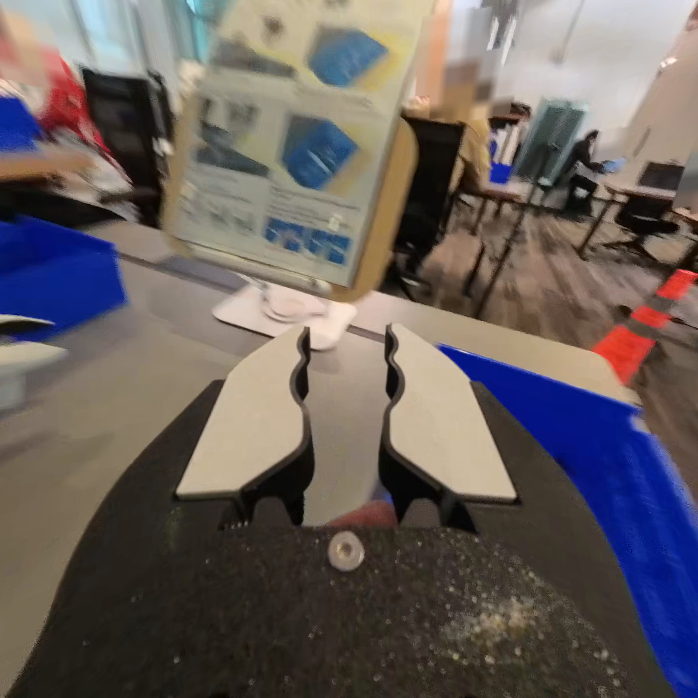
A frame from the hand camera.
How far apart are the spot at <403, 31> and the spot at <450, 373> in real space, point to point? It comes to 48 cm.
Is the camera closer to the spot at <450, 373> than to the spot at <388, 116>? Yes
Work out how far the spot at <255, 100> is from the camera's viewpoint. 39 cm or so.
What's the z-distance of the spot at <67, 15> from the camera? Maybe 379 cm.
Give me the range from the camera to the spot at <403, 31>. Maybe 36 cm.
So is the spot at <430, 480> further from the camera than 5 cm, would you say? Yes
the spot at <278, 176> further than 70 cm from cam No
